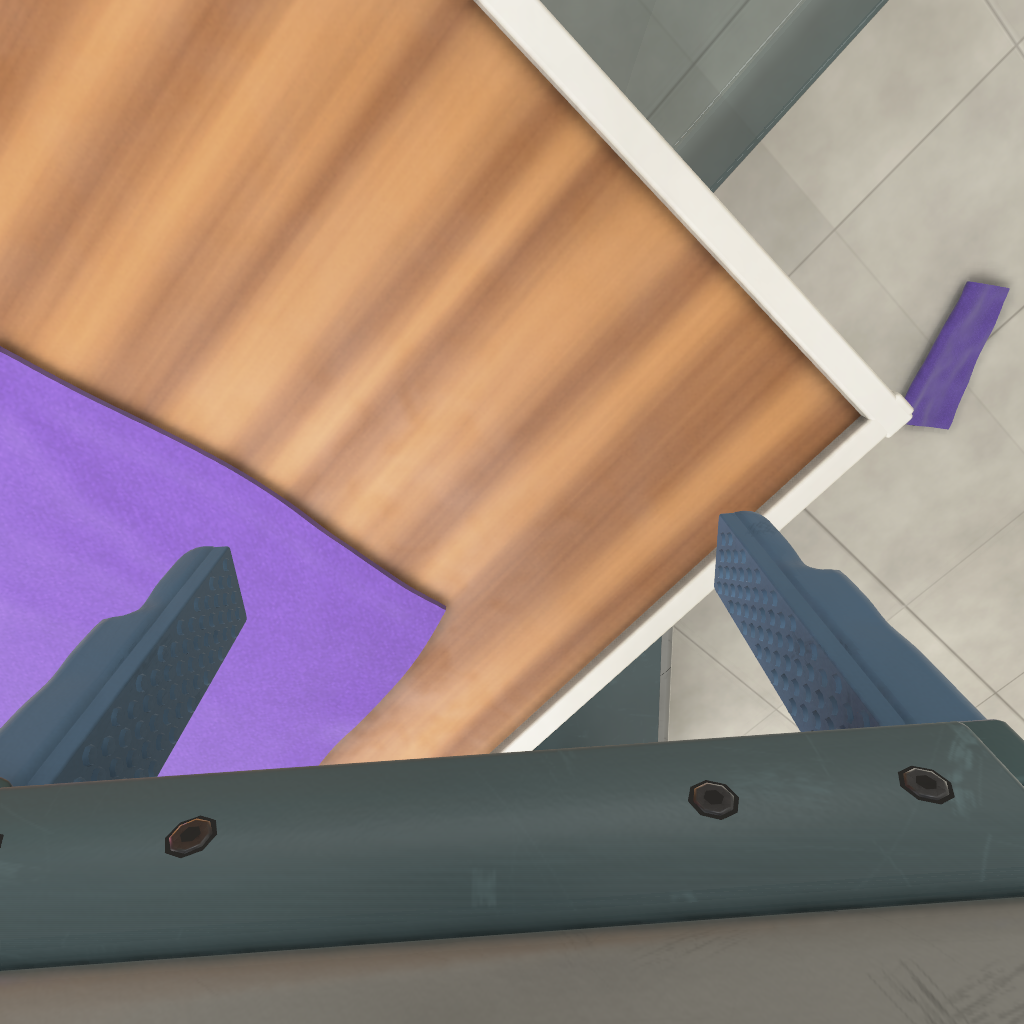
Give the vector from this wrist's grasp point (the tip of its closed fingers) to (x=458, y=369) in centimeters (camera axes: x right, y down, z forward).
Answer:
(-1.6, -7.6, 14.6)

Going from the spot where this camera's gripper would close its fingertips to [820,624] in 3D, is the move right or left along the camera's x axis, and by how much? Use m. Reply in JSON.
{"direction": "right", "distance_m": 0.059}

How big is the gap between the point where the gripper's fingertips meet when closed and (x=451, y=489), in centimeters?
17.2

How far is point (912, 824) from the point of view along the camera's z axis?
2.51 inches

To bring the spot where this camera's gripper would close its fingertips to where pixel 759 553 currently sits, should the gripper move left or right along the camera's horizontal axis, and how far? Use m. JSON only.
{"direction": "right", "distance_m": 0.058}

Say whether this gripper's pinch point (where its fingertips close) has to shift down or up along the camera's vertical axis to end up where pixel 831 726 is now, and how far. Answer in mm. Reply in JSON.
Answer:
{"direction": "down", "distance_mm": 21}

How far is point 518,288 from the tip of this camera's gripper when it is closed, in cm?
17.2

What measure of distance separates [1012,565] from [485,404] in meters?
1.282

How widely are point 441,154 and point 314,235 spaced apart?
6.1cm

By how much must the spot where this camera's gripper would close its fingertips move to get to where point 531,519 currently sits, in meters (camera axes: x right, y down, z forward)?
(0.017, -0.009, 0.177)

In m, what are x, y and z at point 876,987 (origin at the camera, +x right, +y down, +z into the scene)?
(0.026, 0.034, 0.050)

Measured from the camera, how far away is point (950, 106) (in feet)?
3.065

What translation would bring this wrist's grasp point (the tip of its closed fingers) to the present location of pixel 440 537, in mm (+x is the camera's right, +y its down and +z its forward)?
(-27, 0, 179)

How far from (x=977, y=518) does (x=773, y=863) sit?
1.363 meters

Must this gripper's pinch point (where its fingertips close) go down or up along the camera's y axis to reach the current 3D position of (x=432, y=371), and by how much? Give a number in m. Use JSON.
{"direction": "up", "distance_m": 0.075}

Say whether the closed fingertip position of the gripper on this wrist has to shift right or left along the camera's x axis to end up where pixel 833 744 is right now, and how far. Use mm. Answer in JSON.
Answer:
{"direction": "right", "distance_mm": 42}

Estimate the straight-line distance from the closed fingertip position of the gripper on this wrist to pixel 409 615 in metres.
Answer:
0.199

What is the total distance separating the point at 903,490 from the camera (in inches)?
45.66

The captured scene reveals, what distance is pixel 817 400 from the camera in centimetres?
32.2

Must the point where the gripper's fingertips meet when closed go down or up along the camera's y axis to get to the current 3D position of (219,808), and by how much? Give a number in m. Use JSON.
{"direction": "down", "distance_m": 0.017}
